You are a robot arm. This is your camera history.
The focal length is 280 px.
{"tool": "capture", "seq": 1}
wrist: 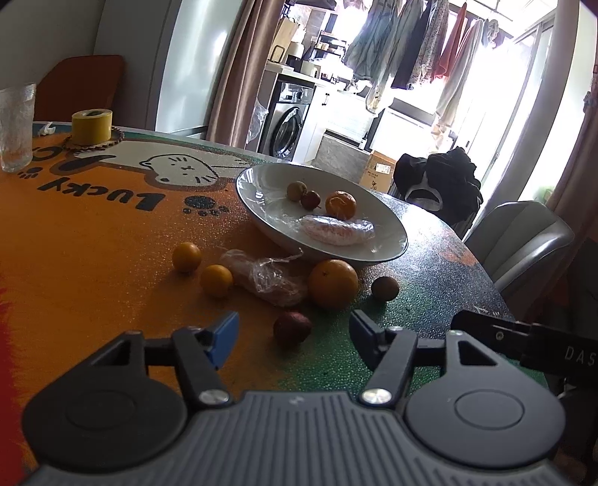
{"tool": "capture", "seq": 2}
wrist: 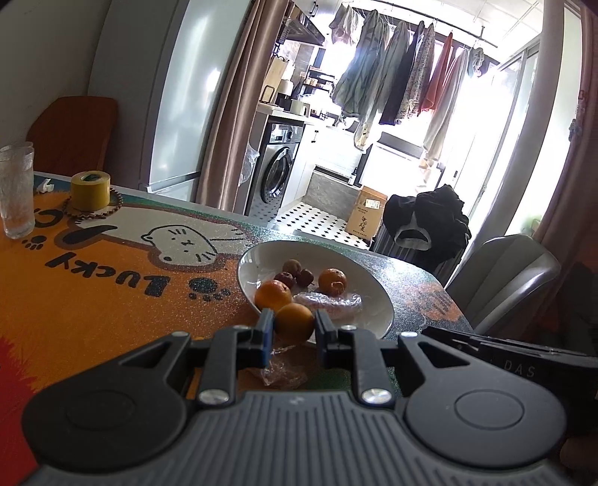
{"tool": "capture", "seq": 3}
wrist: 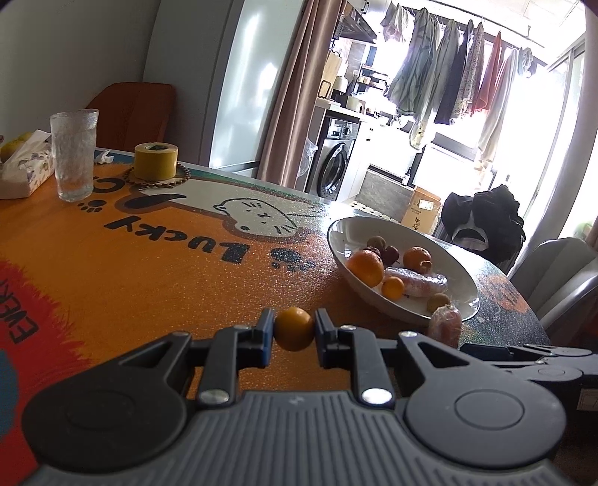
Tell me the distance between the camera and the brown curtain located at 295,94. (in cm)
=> 106.6
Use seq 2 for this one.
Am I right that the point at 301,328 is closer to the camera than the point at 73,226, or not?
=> Yep
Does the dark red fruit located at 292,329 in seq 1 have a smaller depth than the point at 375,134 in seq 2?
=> Yep
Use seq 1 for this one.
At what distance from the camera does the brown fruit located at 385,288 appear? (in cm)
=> 24.8
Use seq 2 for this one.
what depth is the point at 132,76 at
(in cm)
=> 73.6
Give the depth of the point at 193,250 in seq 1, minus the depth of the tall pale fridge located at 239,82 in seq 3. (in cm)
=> -63.7
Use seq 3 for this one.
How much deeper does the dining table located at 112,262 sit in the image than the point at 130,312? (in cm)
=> 4.0
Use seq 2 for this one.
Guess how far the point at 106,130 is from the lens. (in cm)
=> 75.5
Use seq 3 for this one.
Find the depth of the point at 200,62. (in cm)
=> 78.2
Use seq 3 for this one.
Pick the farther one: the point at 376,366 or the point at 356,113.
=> point at 356,113
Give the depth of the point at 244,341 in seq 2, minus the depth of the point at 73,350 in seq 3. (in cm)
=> -4.2
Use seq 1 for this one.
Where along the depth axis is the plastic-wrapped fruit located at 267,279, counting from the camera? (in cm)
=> 19.8
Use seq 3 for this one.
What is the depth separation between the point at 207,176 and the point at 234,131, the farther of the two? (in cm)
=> 48.1
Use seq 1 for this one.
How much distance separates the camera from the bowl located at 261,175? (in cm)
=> 33.5
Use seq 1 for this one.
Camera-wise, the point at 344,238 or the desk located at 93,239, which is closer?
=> desk located at 93,239
